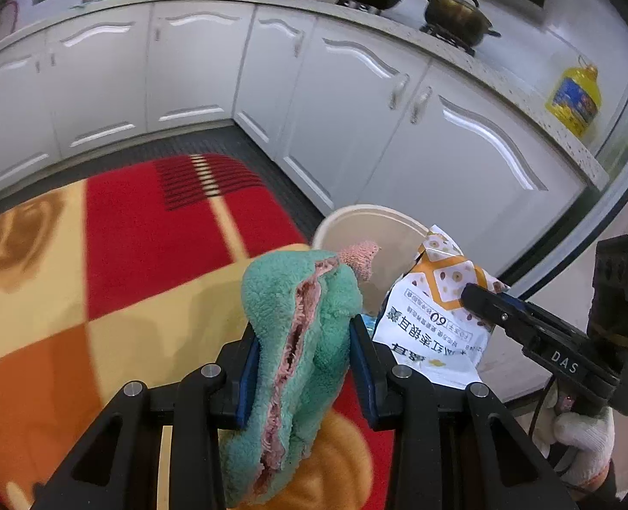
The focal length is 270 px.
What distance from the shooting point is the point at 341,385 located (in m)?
0.104

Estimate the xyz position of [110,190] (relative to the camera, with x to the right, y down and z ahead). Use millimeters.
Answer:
(-202, -66, 201)

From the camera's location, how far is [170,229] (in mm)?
198

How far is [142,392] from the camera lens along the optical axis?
0.199 feet

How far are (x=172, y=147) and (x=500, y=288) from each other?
1323mm

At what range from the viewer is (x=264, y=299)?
102 mm

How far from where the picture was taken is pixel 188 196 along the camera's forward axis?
225 millimetres

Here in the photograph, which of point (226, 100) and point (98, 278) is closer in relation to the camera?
point (98, 278)

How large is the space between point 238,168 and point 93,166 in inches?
44.10

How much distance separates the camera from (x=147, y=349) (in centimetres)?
13.8

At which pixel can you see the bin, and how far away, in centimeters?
[365,222], 42.6 centimeters

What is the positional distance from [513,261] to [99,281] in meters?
0.704

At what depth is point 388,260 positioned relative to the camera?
0.490 metres

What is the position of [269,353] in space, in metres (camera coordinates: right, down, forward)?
(-0.016, 0.035, 0.089)

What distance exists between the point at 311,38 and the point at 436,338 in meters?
0.938

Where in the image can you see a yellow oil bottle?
(575,97)

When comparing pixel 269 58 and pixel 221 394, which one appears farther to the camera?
pixel 269 58

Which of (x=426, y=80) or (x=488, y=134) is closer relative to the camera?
(x=488, y=134)

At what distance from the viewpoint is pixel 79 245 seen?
157 millimetres

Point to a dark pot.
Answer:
(456, 13)

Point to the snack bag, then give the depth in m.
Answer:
(429,321), 0.165 m
